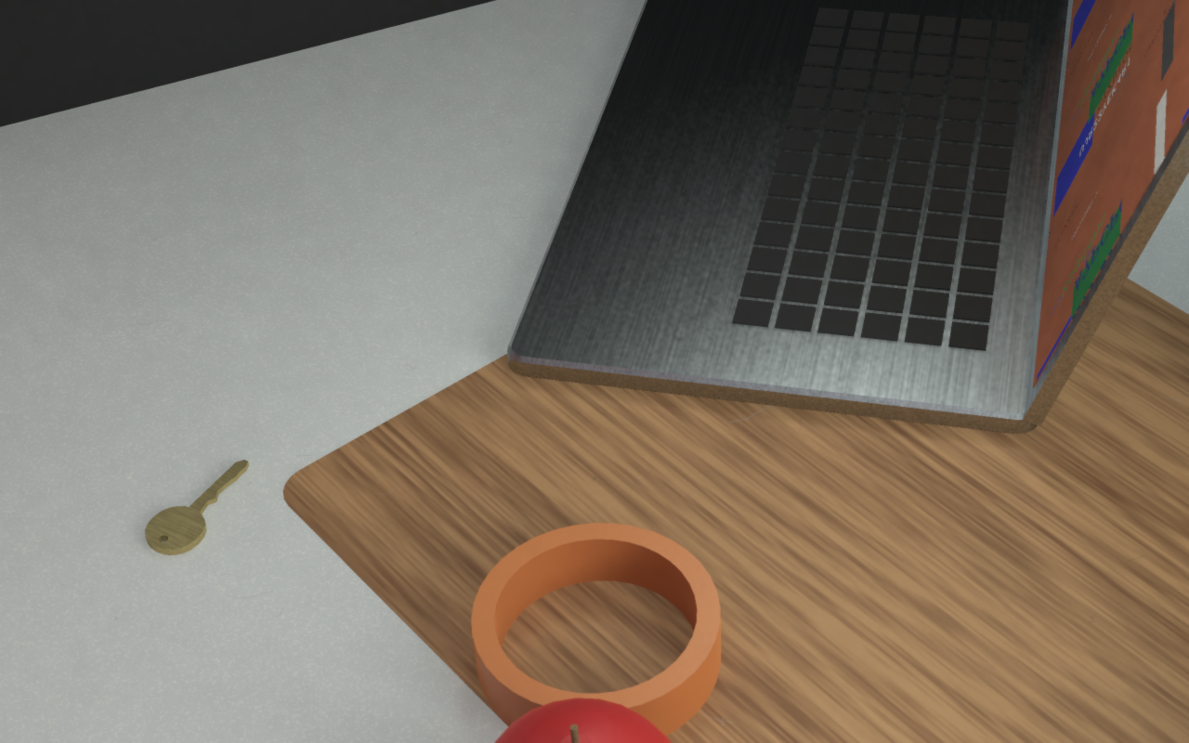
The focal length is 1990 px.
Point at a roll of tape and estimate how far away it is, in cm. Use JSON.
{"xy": [594, 563], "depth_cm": 78.1}
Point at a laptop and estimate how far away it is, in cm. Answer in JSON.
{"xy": [864, 203], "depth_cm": 94.0}
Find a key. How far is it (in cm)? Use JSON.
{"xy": [189, 520], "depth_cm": 82.1}
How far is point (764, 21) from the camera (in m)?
1.063
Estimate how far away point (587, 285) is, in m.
0.907
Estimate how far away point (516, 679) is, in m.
0.722
